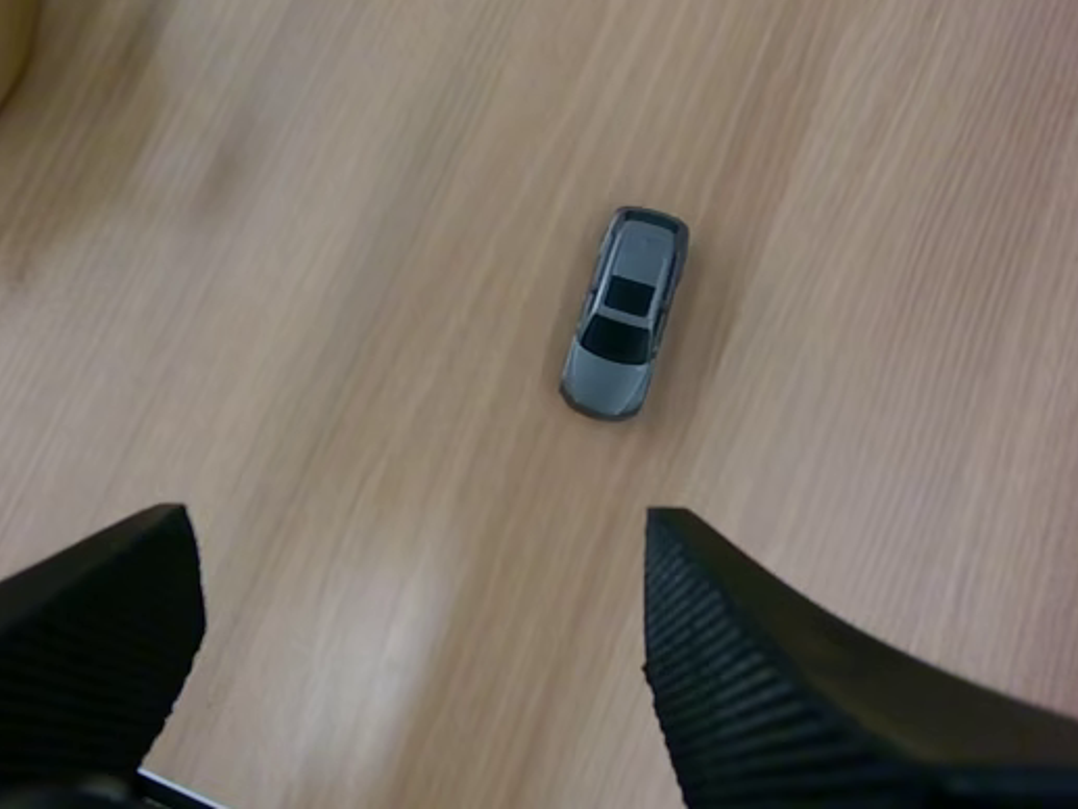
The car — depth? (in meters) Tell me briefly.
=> 0.247 m from the camera.
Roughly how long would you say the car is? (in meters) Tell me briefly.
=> 0.067 m or so.
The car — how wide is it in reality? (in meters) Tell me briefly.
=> Around 0.025 m, I'd say.
